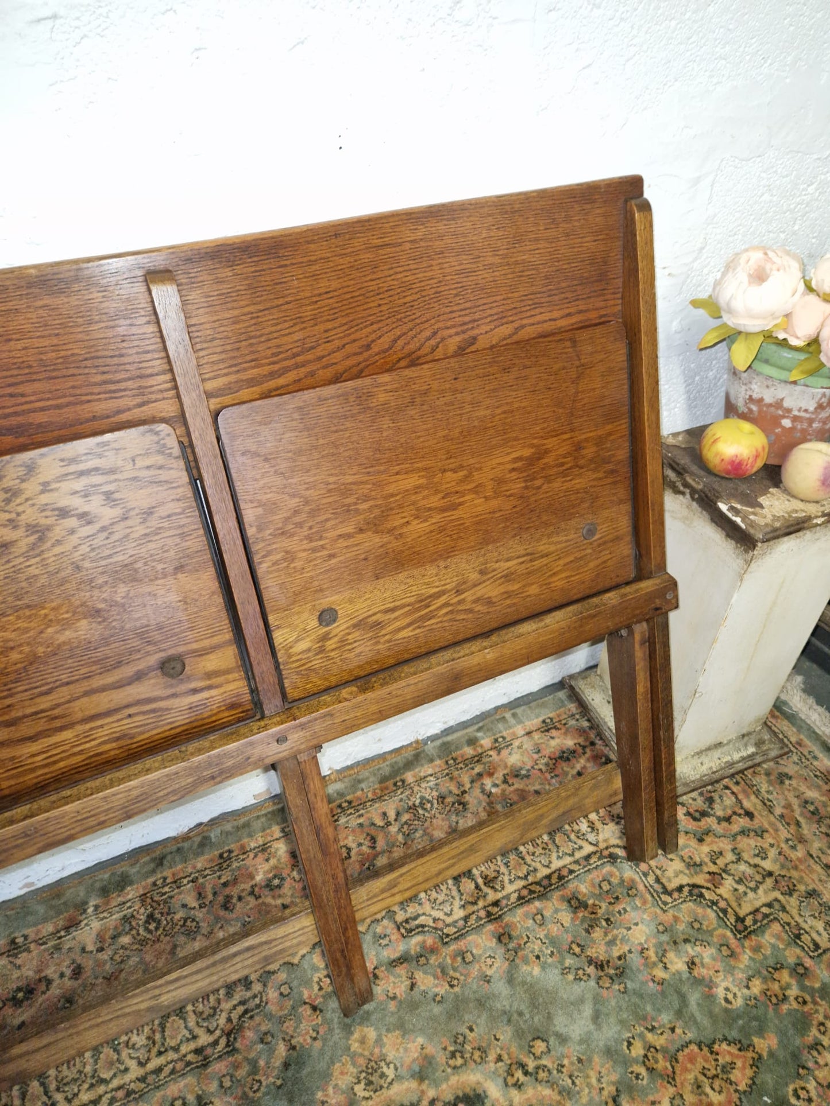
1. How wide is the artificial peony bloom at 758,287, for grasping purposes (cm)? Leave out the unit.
10.5
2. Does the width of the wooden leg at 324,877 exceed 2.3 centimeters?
Yes
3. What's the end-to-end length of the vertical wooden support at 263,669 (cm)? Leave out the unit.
74.6
